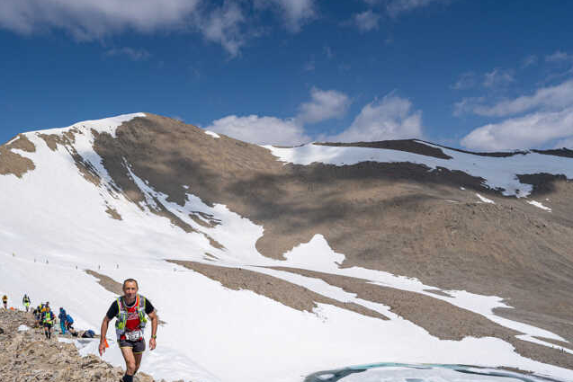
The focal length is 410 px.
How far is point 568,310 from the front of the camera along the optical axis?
53466mm

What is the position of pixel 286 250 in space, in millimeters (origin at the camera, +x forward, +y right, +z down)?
(77472, -329, 11499)

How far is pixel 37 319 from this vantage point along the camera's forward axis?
47.2 ft

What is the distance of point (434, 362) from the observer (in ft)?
117

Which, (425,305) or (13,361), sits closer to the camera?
(13,361)

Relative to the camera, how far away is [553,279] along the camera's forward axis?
65.4m

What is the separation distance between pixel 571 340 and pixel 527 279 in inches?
955

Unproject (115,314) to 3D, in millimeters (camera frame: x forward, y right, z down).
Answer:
(7561, -3338, 2415)

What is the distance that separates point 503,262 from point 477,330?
1240 inches

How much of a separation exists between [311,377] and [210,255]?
37943 millimetres

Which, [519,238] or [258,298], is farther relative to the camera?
[519,238]

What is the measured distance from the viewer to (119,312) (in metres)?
7.63

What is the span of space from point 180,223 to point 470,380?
57007 millimetres

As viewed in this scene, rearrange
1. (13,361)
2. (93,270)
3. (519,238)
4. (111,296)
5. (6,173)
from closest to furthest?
(13,361) → (111,296) → (93,270) → (6,173) → (519,238)

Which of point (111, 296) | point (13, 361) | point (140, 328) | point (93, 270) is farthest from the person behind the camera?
point (93, 270)

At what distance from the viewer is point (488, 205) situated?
84.7m

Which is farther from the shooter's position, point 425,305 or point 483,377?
point 425,305

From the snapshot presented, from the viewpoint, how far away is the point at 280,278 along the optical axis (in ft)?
167

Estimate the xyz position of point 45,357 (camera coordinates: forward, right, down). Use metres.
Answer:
(10.19, -6.53, 4.51)

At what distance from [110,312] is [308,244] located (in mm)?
73128

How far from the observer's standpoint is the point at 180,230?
73431 mm

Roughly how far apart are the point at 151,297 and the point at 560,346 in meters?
37.5

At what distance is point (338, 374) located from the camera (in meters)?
30.5
